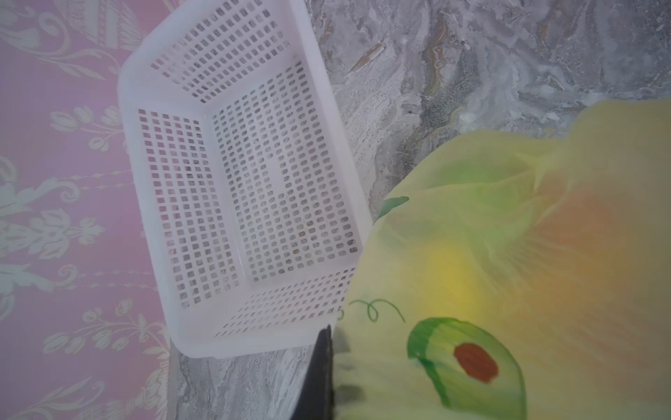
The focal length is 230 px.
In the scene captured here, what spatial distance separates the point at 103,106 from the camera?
0.325 metres

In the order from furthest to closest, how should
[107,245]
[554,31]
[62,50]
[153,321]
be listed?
[153,321] > [107,245] > [62,50] > [554,31]

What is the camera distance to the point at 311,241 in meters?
0.320

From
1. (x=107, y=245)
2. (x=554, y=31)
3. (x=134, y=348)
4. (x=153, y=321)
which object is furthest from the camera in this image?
(x=153, y=321)

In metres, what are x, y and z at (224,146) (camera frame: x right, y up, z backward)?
(-0.170, 0.087, -0.370)

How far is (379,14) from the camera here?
29.0 centimetres

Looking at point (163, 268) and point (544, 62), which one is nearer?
point (544, 62)

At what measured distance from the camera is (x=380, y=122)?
0.292m

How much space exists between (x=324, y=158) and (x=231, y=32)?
0.588 ft

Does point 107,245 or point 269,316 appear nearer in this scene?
point 269,316

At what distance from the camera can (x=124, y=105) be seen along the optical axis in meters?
0.297

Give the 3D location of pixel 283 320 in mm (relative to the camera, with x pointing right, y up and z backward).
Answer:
(-51, -110, -242)

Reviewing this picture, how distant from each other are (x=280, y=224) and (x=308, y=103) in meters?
0.161

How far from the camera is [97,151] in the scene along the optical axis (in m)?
0.324

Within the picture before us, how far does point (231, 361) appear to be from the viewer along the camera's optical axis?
0.378 meters

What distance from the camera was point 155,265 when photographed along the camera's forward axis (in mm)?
280

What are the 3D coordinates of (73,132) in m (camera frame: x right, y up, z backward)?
(-0.330, 0.087, -0.299)

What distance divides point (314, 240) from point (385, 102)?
0.619 ft

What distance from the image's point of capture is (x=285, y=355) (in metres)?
0.343

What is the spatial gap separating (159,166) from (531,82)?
17.34 inches

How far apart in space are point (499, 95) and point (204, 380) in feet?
1.872

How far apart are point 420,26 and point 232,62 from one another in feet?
0.796
